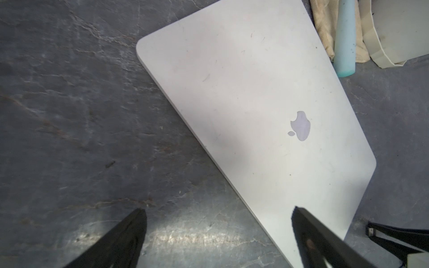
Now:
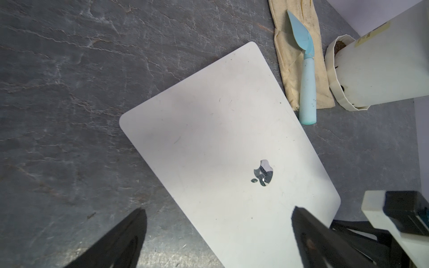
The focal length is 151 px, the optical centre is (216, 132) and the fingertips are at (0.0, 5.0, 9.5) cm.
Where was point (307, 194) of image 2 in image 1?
[344, 153]
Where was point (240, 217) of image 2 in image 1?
[278, 173]
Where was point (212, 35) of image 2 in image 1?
out of view
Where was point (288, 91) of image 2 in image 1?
[323, 36]
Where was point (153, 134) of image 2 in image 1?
[177, 67]
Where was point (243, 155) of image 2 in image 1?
[279, 104]
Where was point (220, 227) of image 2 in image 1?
[257, 182]
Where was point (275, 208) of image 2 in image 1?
[313, 166]
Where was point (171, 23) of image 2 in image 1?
out of view
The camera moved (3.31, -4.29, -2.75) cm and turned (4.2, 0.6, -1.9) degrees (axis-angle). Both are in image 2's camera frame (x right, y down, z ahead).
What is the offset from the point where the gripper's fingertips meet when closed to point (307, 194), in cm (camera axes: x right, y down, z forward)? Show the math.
In image 1: (344, 153)
Lens distortion: small
Corrected for the turn = (344, 153) rotated by (-4.2, -0.6, 1.9) degrees = (342, 168)
Disparity in x = 342 − 307 = 35 px
Pixels from centre = 342 − 216 = 126 px
Depth = (focal length × move right − pixels from centre × move ahead) ÷ disparity = (151 × 3.31 − 126 × (-2.75)) ÷ 35 = (499.81 − (-346.5)) ÷ 35 = 846.31 ÷ 35 = 24.2 cm
Right of the camera ≈ 14.6 cm
Down from the camera ≈ 9.4 cm
From the fingertips = (right, down, depth) − fingertips = (14.6, 9.4, 24.2) − (0.0, 5.0, 9.5) = (14.6, 4.4, 14.7) cm
Between the fingers? no
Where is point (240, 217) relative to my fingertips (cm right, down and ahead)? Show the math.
In image 1: (278, 173)
Lens distortion: small
Corrected for the turn = (278, 173) rotated by (-4.2, -0.6, 1.9) degrees = (276, 187)
Disparity in x = 276 − 240 = 36 px
Pixels from centre = 276 − 216 = 60 px
Depth = (focal length × move right − pixels from centre × move ahead) ÷ disparity = (151 × 3.31 − 60 × (-2.75)) ÷ 36 = (499.81 − (-165)) ÷ 36 = 664.81 ÷ 36 = 18.5 cm
Right of the camera ≈ 3.0 cm
Down from the camera ≈ 9.8 cm
From the fingertips = (right, down, depth) − fingertips = (3.0, 9.8, 18.5) − (0.0, 5.0, 9.5) = (3.0, 4.8, 9.0) cm
Between the fingers? no
